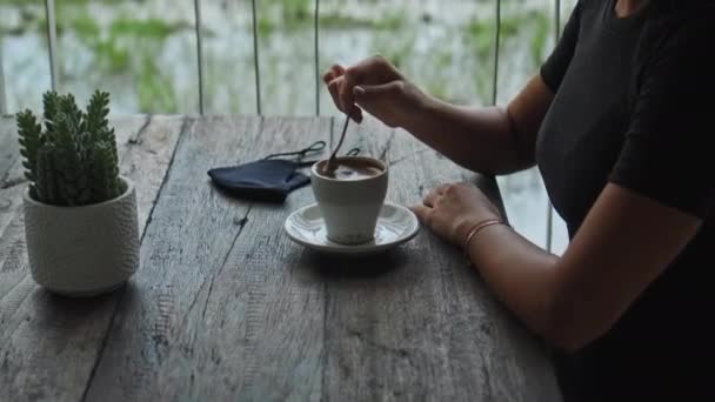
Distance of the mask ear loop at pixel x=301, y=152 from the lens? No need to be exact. Around 199 centimetres.
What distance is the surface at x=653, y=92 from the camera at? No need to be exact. Around 149 centimetres.
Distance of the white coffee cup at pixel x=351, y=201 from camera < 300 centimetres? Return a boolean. True
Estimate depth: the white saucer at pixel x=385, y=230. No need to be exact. Around 175 centimetres.
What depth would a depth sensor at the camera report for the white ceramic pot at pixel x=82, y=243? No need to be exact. Around 157 centimetres.
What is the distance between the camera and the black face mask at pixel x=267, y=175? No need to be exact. Around 189 centimetres.
